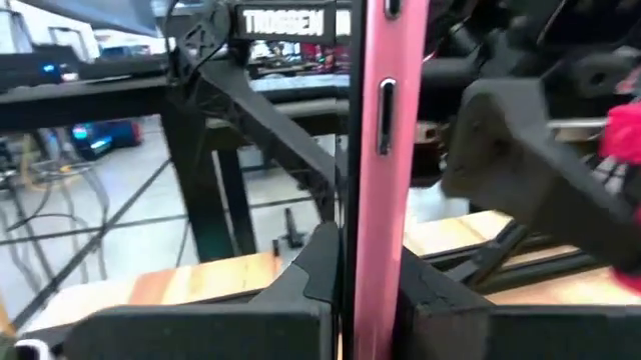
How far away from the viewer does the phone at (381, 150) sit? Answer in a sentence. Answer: The phone at (381, 150) appears at a camera distance of 2.3in.
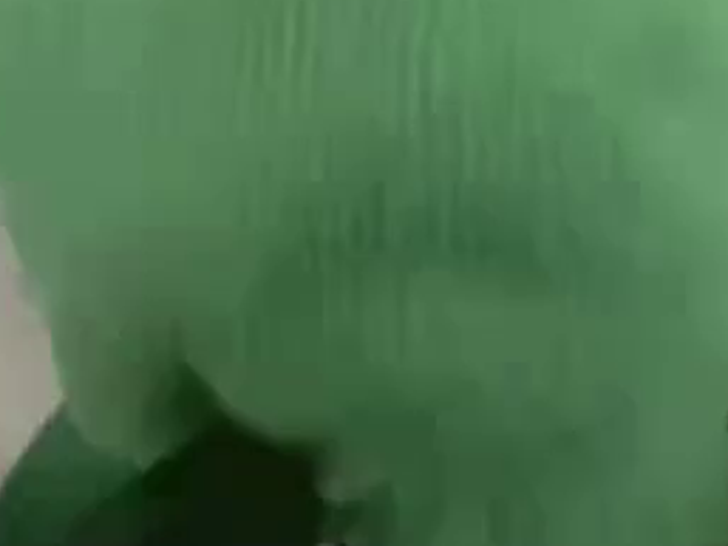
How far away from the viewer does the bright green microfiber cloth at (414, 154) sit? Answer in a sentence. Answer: The bright green microfiber cloth at (414, 154) appears at a camera distance of 3.2in.
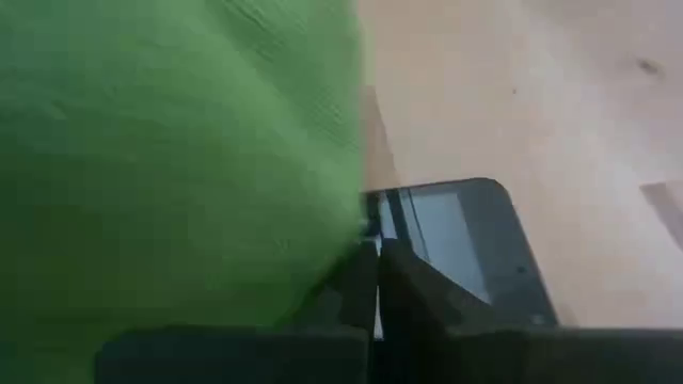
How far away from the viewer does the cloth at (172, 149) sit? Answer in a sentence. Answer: The cloth at (172, 149) appears at a camera distance of 2.8in.
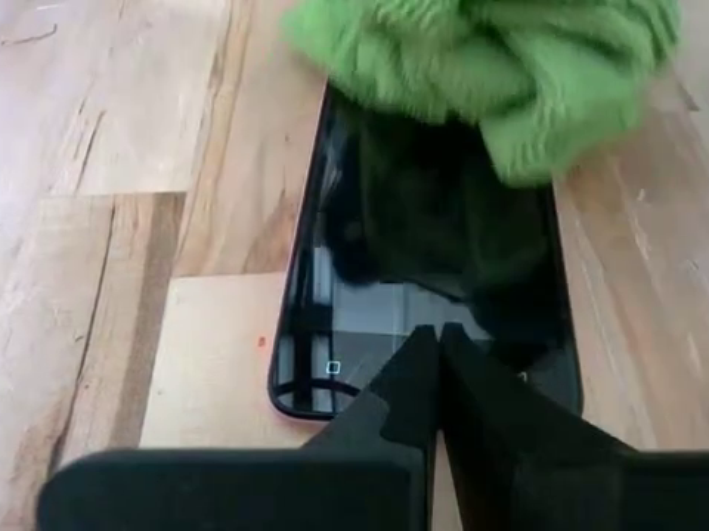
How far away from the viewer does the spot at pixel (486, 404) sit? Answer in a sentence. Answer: The spot at pixel (486, 404) appears at a camera distance of 2.7in.
